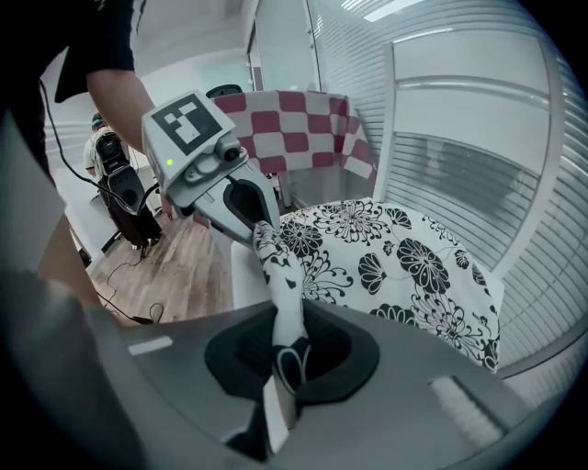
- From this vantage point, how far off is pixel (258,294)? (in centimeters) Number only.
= 18.0
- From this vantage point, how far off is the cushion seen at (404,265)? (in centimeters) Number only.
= 16.7
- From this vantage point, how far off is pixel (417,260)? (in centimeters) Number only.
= 16.8
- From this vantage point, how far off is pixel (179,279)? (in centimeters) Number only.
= 74.7
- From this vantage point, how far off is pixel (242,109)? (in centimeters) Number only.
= 29.1
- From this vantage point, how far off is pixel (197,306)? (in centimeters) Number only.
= 59.5
